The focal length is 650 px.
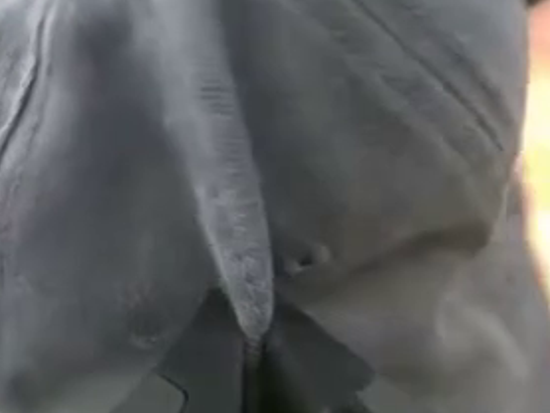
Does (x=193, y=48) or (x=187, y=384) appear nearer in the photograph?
(x=187, y=384)

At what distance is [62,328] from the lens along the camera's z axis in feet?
0.354

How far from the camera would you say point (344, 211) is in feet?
0.368

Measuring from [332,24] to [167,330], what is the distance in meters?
0.056

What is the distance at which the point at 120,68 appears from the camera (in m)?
0.098

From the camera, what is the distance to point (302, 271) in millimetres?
111

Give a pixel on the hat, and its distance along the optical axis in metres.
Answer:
[211,124], 0.097 metres

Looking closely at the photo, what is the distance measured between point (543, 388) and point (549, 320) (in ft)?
0.046

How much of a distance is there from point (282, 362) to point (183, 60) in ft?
0.154

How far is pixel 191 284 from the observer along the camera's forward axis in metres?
0.103

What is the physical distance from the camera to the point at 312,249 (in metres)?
0.111

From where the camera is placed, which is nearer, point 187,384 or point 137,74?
point 187,384

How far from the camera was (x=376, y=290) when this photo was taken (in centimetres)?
11.8

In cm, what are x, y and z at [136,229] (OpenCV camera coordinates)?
(-2.3, 0.4, 10.3)

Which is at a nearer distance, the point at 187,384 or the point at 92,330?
the point at 187,384

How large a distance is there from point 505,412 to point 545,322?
0.022m

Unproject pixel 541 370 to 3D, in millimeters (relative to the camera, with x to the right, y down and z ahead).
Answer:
(54, 34, 141)

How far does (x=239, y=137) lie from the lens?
0.325 ft
